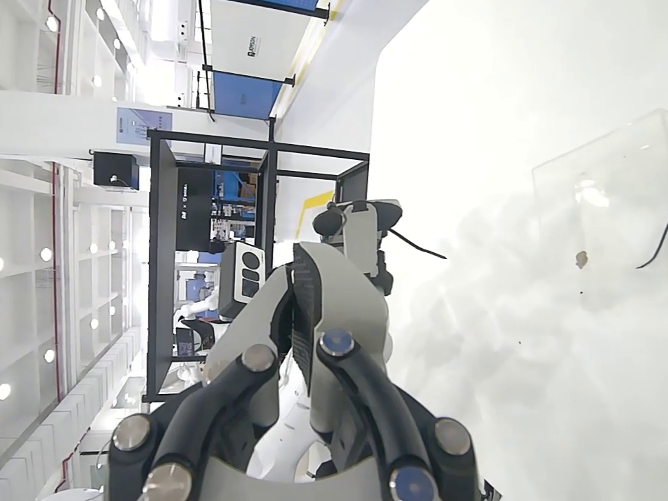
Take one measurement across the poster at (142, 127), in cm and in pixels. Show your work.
Real span ≈ 43.3 cm
Endpoints: (141, 144), (145, 109)
Span in pixels = sqrt((145 - 141)^2 + (144 - 109)^2) = 35 px
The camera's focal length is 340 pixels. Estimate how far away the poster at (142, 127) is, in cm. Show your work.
Depth = focal length * real span / span in pixels = 340 * 43.3 / 35 = 420.6 cm
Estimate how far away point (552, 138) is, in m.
0.288
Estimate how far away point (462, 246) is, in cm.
40.1
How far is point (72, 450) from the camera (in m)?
3.680
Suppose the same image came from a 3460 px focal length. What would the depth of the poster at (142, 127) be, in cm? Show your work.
Depth = focal length * real span / span in pixels = 3460 * 43.3 / 35 = 4280.5 cm
